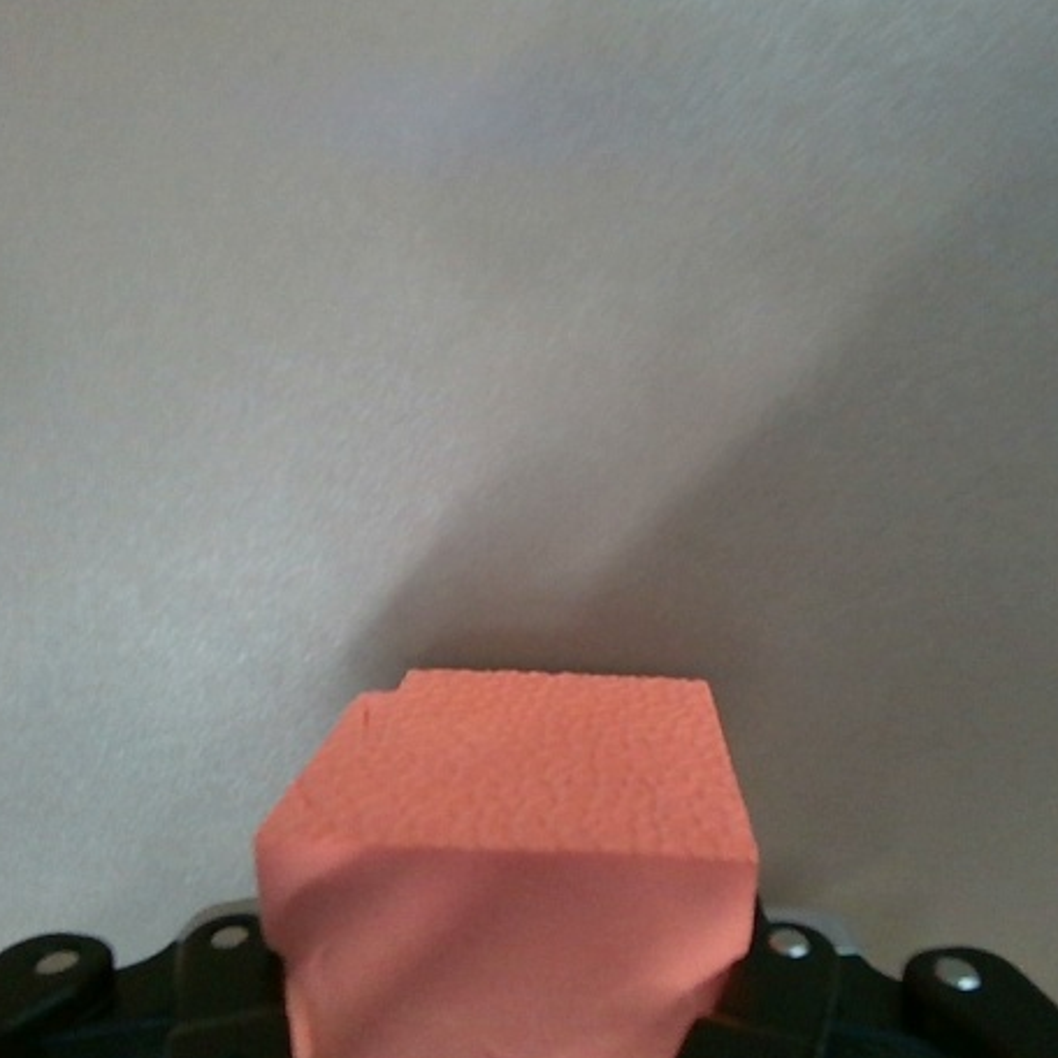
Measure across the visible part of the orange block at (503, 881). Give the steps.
Actual span ~ 5.8 cm
Edge pixels: (258, 881), (755, 881)
Span in pixels = 755 - 258 = 497 px
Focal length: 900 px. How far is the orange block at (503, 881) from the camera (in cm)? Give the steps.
Distance from the camera = focal length * actual span / span in pixels = 900 * 5.8 / 497 = 10.5 cm
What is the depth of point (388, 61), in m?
0.140
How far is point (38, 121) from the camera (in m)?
0.143
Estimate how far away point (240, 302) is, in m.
0.149
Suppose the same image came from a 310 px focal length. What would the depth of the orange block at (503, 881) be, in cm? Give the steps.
Distance from the camera = focal length * actual span / span in pixels = 310 * 5.8 / 497 = 3.6 cm
